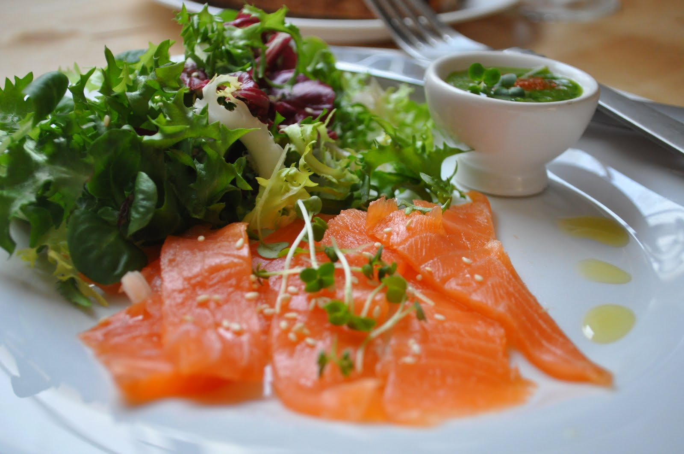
**Question:** how far between the small white bowl at <507, 123> and the thin salmon slice at <484, 288>
[inches]
**Answer:** 3.2

**Question:** distance camera the white lettuce stalk
[inches]
**Answer:** 10.7

**Question:** Estimate the distance from the camera to the green parsley sauce. [inches]
**Answer:** 11.8

**Question:** Could you figure out which of the small white bowl and the spot at <127, 341> is farther away?
**Answer:** small white bowl

